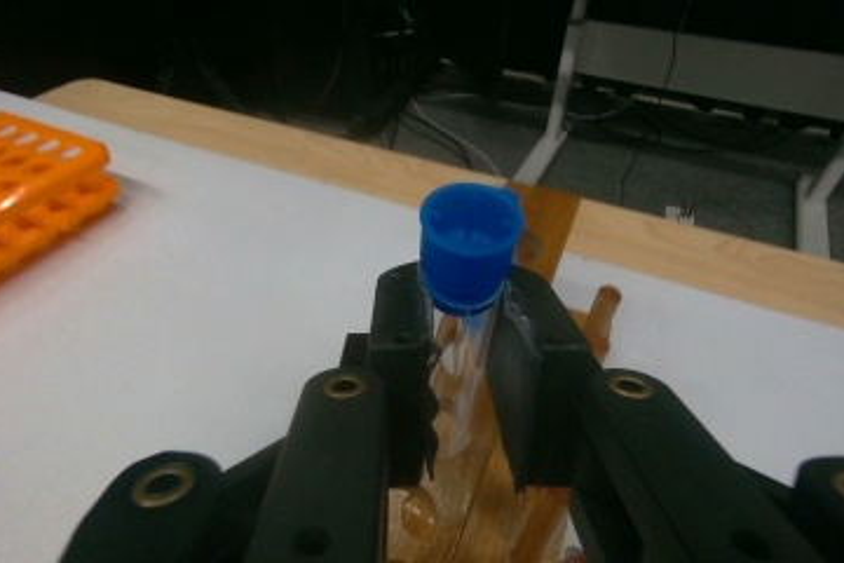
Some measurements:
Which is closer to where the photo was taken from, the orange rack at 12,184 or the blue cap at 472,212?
The blue cap.

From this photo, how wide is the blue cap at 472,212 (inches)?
0.5 inches.

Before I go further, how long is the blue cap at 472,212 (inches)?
0.8 inches.

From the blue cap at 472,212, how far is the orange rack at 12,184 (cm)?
34.9 centimetres.

